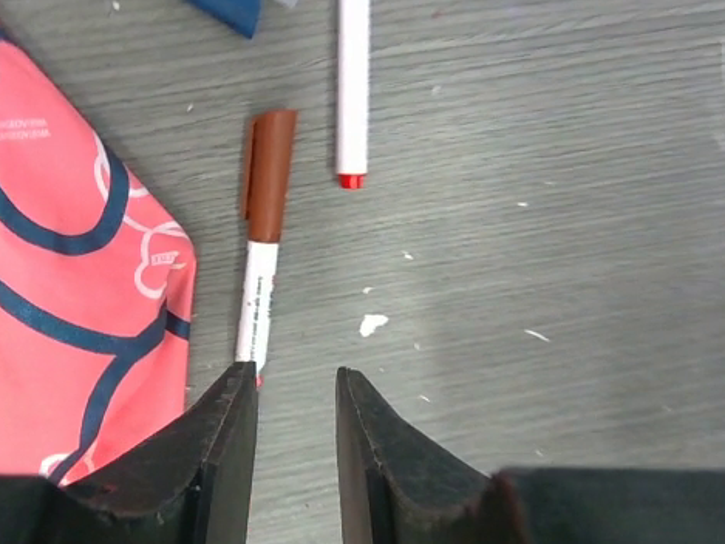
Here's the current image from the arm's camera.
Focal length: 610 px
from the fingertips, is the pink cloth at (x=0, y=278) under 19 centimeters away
yes
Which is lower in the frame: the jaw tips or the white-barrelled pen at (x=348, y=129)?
the jaw tips
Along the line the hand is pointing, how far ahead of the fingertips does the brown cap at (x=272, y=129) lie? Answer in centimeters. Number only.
7.9
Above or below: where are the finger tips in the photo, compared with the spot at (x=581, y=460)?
above
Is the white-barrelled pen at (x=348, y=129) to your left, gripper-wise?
no
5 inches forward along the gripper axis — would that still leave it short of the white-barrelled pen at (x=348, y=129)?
no
